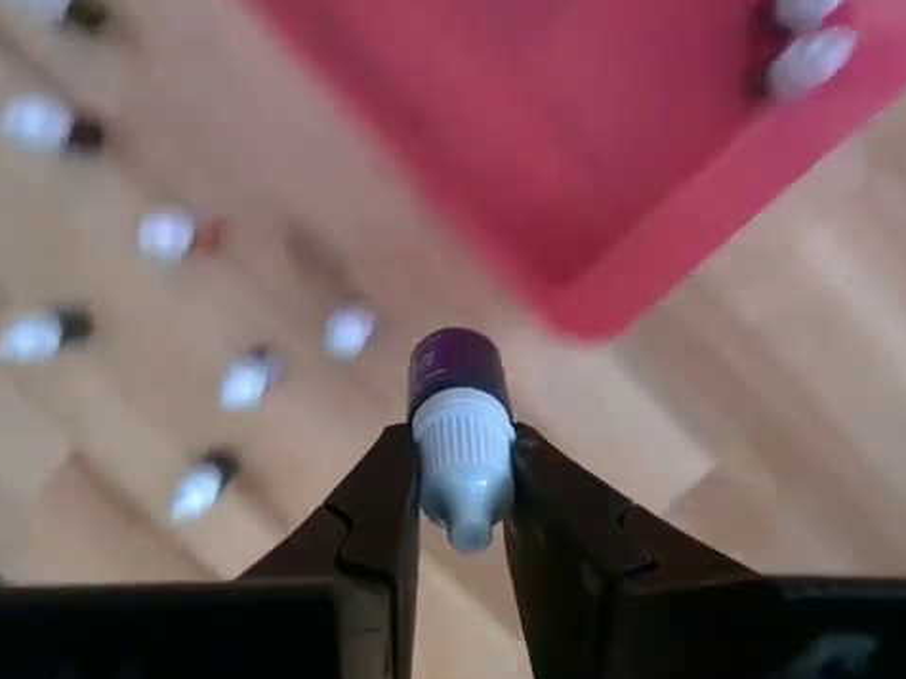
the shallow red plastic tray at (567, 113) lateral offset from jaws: 6 cm to the right
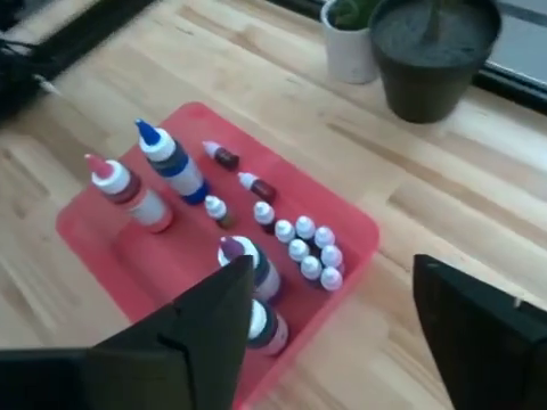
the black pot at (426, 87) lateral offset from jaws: 10 cm to the right
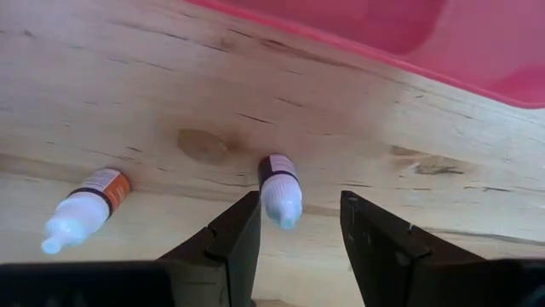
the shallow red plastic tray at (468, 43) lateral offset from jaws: 8 cm to the right
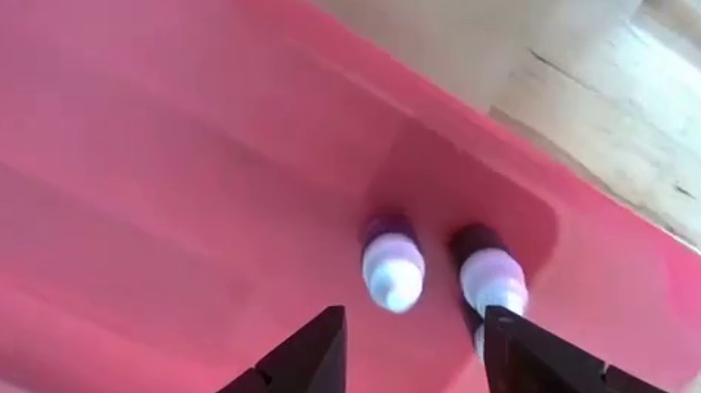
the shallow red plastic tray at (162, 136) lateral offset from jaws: 8 cm to the left
